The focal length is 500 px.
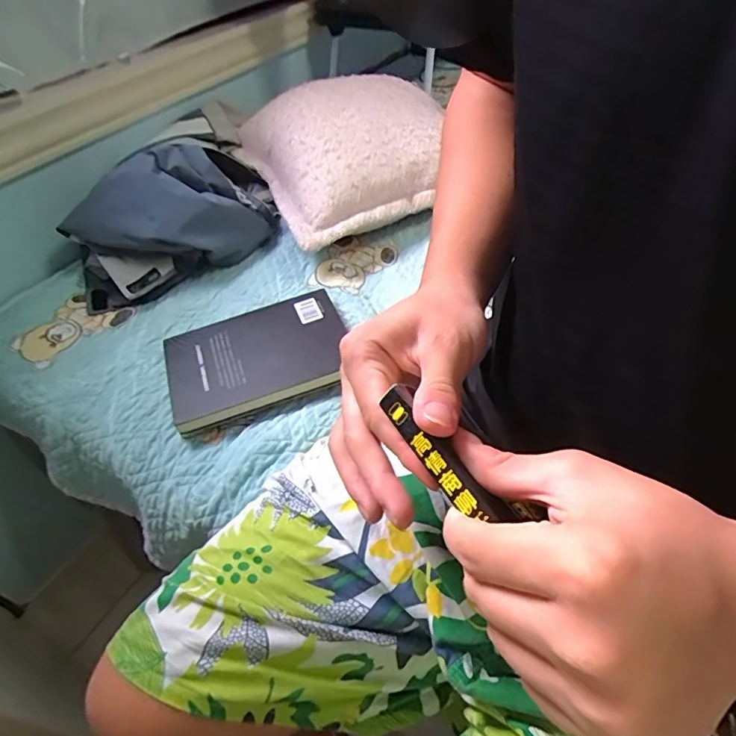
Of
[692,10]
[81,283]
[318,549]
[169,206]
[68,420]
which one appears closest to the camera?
[692,10]

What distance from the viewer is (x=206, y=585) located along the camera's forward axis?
33.3cm

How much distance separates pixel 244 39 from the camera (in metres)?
1.012

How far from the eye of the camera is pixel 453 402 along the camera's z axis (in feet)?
0.742

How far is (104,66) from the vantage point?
840 mm

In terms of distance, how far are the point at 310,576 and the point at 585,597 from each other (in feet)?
0.743

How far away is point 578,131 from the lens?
0.198 metres

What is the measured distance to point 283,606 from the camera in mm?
322

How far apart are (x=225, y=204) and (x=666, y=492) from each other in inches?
27.75

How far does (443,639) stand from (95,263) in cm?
70.3

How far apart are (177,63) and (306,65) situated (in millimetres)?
308

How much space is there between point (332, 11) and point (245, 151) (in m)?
0.523

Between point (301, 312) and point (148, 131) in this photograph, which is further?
point (148, 131)

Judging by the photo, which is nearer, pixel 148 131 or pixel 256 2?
pixel 148 131

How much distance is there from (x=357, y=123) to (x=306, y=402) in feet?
1.526

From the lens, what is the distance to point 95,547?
3.423 feet

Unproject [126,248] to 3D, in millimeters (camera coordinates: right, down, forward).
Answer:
(-338, -167, 695)

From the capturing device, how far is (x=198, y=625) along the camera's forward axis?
32.1 centimetres

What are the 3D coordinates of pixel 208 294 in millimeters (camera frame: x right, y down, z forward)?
(-230, -106, 715)

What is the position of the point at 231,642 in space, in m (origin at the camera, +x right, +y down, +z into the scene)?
(-0.087, 0.174, 0.315)

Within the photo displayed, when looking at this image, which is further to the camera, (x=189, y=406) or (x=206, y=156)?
(x=206, y=156)

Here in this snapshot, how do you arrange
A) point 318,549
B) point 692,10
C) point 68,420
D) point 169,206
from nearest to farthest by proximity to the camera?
1. point 692,10
2. point 318,549
3. point 68,420
4. point 169,206

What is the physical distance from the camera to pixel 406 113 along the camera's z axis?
0.811m
